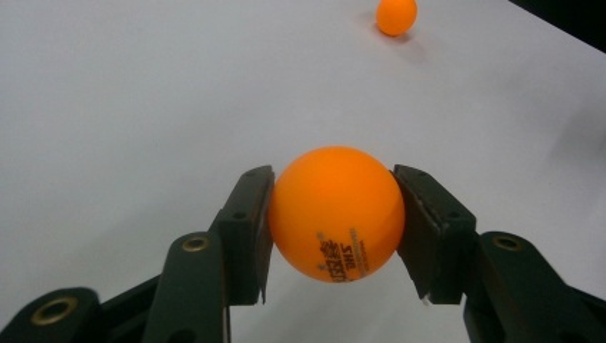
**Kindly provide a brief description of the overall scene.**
A dark gripper reaches in from the bottom of the view, with an orange ball bearing dark printed markings between its fingers. Another orange ball rests farther away on a plain, pale surface. A dark area is visible in the upper right corner.

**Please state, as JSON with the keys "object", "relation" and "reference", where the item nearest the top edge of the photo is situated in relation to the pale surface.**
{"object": "orange ball", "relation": "on", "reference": "pale surface"}

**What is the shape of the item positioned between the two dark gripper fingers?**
Round, like a sphere

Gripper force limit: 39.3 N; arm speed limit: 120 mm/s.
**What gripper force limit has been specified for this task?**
39.3 N

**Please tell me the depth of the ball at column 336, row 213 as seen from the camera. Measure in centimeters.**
6.8 centimeters

